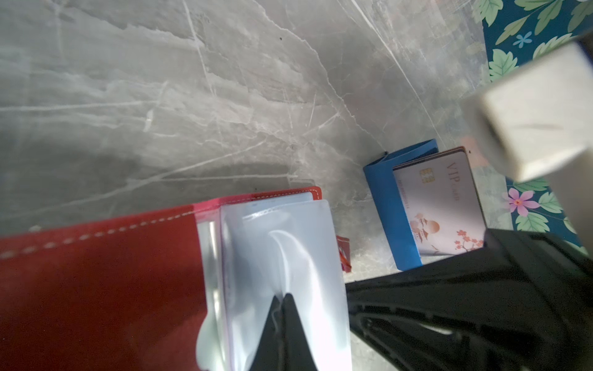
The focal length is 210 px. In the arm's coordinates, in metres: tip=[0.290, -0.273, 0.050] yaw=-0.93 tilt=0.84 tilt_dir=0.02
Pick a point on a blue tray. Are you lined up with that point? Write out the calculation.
Blue tray: at (391, 206)
Going straight down, the gripper lands at: (256, 284)
Error right in the picture ≈ 0.127 m
Error up in the picture ≈ 0.049 m
Picture right, in the arm's axes = (cos(yaw), sin(yaw)) = (cos(-0.93), sin(-0.93)) = (0.598, -0.802)
Picture up, in the arm's axes = (-sin(yaw), cos(yaw)) = (0.802, 0.598)
Move = error right × picture right + error up × picture up = 0.127 × (0.598, -0.802) + 0.049 × (0.802, 0.598) = (0.115, -0.073) m
Goal = tip + move = (0.290, -0.273) + (0.115, -0.073) = (0.405, -0.346) m
Distance to move = √(0.115² + (-0.073)²) = 0.136 m
Lined up (within 0.02 m)? 0.136 ≥ 0.02, so no
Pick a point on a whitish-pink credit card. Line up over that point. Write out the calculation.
Whitish-pink credit card: at (445, 206)
Going straight down, the gripper lands at: (256, 284)
Error right in the picture ≈ 0.152 m
Error up in the picture ≈ 0.047 m
Picture right, in the arm's axes = (cos(yaw), sin(yaw)) = (cos(-0.93), sin(-0.93)) = (0.598, -0.802)
Picture up, in the arm's axes = (-sin(yaw), cos(yaw)) = (0.802, 0.598)
Move = error right × picture right + error up × picture up = 0.152 × (0.598, -0.802) + 0.047 × (0.802, 0.598) = (0.129, -0.094) m
Goal = tip + move = (0.290, -0.273) + (0.129, -0.094) = (0.419, -0.367) m
Distance to move = √(0.129² + (-0.094)²) = 0.160 m
Lined up to begin with (within 0.02 m)? 0.160 ≥ 0.02, so no
